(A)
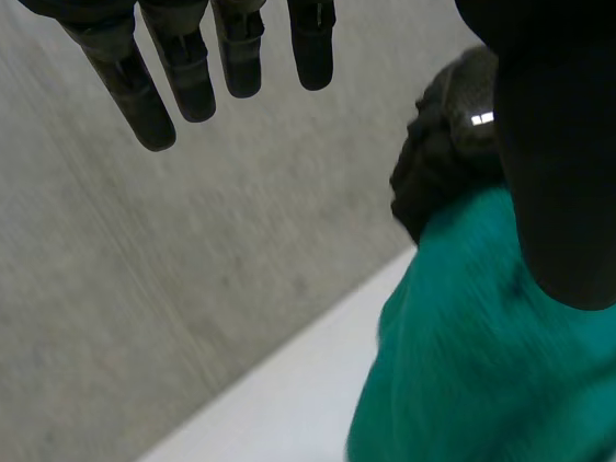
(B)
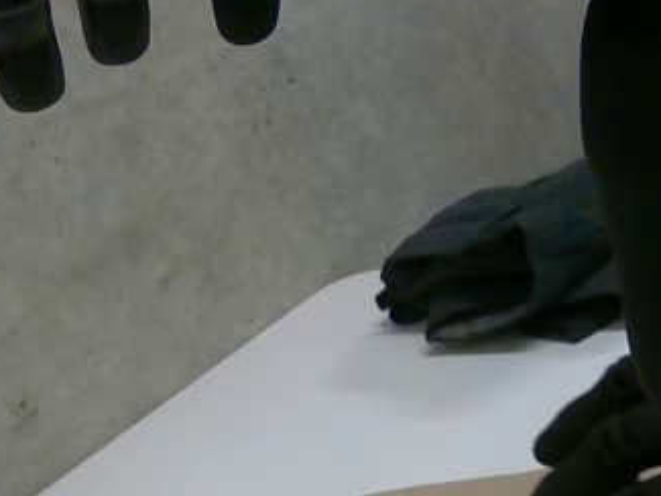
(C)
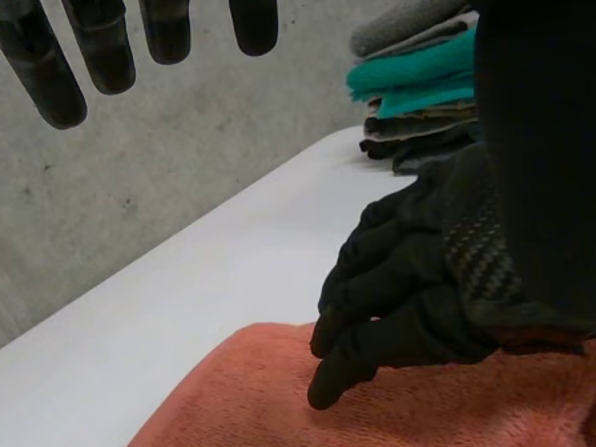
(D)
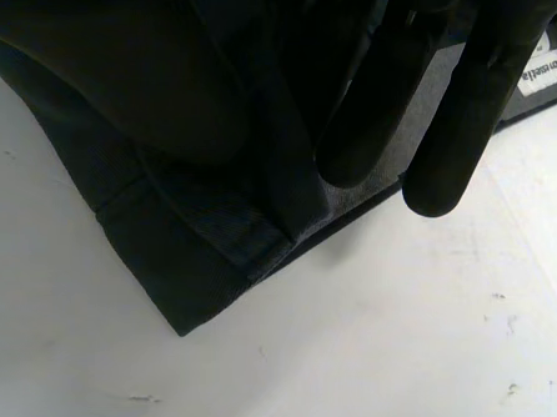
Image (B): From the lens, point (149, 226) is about 82.5 cm away.
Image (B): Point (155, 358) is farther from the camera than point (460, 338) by 16.9 cm.
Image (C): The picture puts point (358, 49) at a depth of 65.8 cm.
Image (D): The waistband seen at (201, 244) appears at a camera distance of 12.1 cm.
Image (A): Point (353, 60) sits 88.2 cm from the camera.
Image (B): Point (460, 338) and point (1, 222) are 41.7 cm apart.
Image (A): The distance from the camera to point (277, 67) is 79.5 cm.
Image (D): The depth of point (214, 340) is 13.4 cm.
